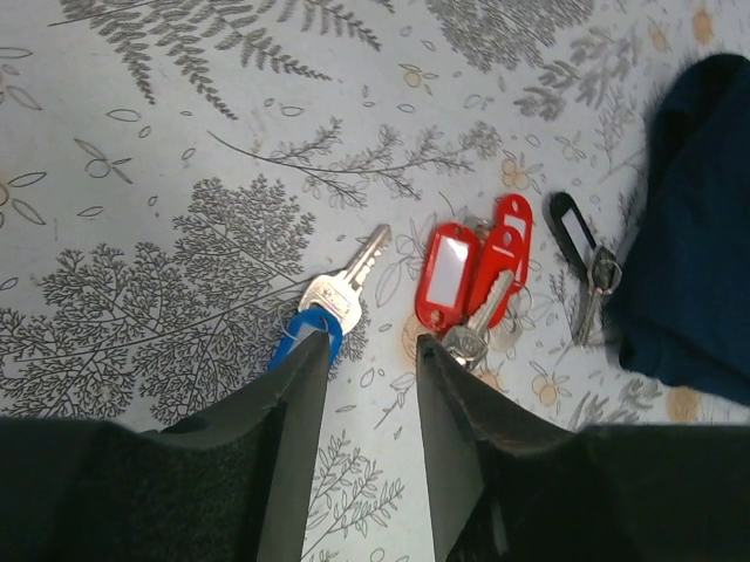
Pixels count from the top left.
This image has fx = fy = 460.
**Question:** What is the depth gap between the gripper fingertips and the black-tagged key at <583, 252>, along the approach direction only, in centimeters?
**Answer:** ~8.3 centimeters

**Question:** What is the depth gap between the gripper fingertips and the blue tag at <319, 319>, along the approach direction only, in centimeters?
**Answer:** ~2.2 centimeters

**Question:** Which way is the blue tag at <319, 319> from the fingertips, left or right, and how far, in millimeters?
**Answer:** left 19 millimeters

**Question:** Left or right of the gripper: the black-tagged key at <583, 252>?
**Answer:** right

